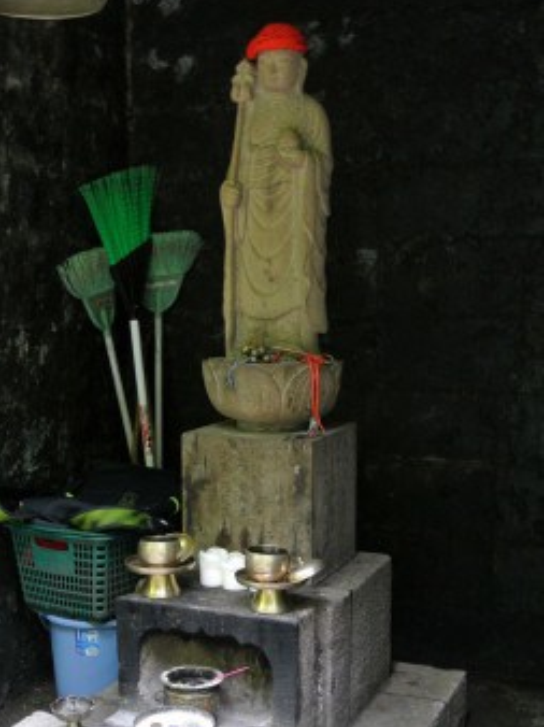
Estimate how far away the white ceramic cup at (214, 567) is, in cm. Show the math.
Endpoints: (212, 546), (212, 588)
True span ≈ 15.3 cm
Apparent span = 588 - 546 = 42 px
Focal length ≈ 1100 px
Depth = focal length * true span / apparent span = 1100 * 15.3 / 42 = 400.7 cm
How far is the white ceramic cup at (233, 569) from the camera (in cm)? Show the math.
Endpoints: (233, 551), (233, 591)
True span ≈ 14.6 cm
Apparent span = 591 - 551 = 40 px
Depth = focal length * true span / apparent span = 1100 * 14.6 / 40 = 401.5 cm
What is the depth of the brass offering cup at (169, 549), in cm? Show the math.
Endpoints: (137, 554), (194, 547)
True span ≈ 20.7 cm
Apparent span = sqrt((194 - 137)^2 + (554 - 547)^2) = 57 px
Depth = focal length * true span / apparent span = 1100 * 20.7 / 57 = 399.5 cm
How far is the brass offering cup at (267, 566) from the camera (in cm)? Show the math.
Endpoints: (244, 563), (290, 563)
True span ≈ 15.4 cm
Apparent span = 290 - 244 = 46 px
Depth = focal length * true span / apparent span = 1100 * 15.4 / 46 = 368.3 cm
